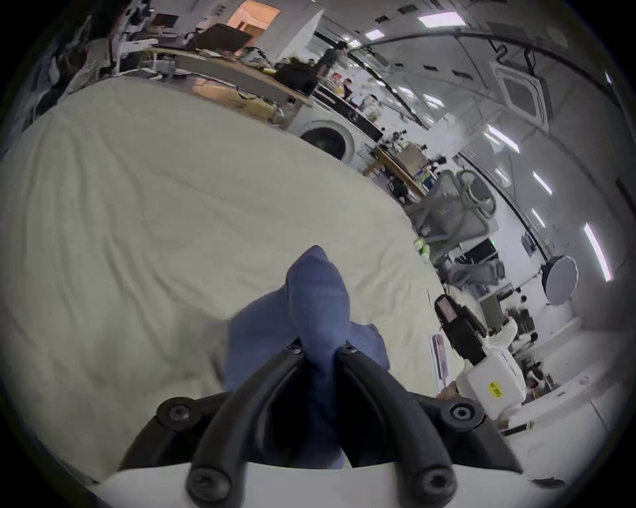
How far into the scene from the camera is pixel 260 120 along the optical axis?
26.61 inches

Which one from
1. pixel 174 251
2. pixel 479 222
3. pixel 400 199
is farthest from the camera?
pixel 400 199

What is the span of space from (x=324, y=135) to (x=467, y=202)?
1.018 metres

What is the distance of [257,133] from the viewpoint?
569 millimetres

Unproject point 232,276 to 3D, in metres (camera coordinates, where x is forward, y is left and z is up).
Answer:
(0.255, 0.125, -0.032)

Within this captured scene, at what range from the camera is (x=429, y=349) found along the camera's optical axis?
0.477 m

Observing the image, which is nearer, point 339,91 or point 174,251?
point 174,251

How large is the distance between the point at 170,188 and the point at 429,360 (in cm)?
76.7

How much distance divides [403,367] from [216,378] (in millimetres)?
400

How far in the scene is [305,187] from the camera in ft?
1.732

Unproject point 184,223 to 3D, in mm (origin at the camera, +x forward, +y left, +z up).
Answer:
(244, 208, 49)

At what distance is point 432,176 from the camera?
164.7 cm

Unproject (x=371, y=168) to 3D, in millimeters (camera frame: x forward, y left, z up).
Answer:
(1352, -421, 681)

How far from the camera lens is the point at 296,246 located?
371 mm

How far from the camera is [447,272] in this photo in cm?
169.3

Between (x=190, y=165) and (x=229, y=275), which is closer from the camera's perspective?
(x=229, y=275)

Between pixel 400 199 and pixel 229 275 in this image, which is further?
pixel 400 199

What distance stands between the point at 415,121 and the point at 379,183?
4.538 meters

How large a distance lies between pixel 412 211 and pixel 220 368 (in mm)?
1470

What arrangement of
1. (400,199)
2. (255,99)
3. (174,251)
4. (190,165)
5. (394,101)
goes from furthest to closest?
(394,101) → (400,199) → (255,99) → (190,165) → (174,251)

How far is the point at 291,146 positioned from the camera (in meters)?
0.673

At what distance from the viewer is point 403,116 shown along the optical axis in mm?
5541

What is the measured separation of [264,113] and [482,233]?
1.688m
